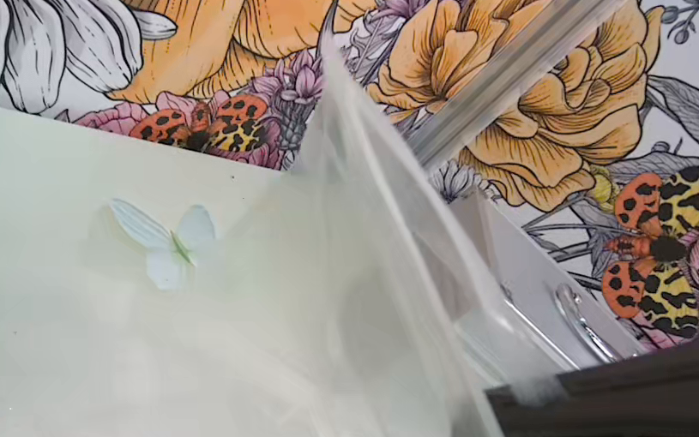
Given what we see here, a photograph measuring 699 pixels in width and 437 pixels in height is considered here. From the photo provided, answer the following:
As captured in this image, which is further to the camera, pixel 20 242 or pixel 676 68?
pixel 676 68

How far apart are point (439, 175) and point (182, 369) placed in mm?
493

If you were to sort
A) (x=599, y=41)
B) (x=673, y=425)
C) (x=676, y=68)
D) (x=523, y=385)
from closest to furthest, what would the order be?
(x=673, y=425), (x=523, y=385), (x=676, y=68), (x=599, y=41)

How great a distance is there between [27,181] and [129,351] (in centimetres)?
13.7

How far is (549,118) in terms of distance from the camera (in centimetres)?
72.6

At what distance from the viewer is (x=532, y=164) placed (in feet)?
2.401

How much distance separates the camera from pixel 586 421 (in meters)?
0.111

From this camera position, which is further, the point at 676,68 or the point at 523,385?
the point at 676,68

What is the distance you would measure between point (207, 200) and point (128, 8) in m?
0.173

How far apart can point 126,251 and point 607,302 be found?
50.7cm

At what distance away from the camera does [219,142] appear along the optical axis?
1.918 feet

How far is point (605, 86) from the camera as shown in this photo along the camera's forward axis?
69.6 centimetres

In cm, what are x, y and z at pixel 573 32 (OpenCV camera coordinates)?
(23.2, -18.6, 71.0)

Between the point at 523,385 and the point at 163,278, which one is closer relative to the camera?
the point at 523,385

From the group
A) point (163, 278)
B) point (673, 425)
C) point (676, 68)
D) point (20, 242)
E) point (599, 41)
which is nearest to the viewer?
point (673, 425)

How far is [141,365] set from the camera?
1.179 feet

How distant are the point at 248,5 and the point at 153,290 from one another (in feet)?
0.741

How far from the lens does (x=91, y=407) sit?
0.314 meters

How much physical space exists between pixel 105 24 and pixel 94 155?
97mm

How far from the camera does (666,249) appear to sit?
647 mm

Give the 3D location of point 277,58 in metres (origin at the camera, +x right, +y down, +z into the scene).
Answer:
(-0.070, -0.134, 0.533)

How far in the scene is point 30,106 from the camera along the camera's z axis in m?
0.426

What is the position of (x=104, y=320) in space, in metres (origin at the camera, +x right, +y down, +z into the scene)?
(-0.165, 0.063, 0.359)
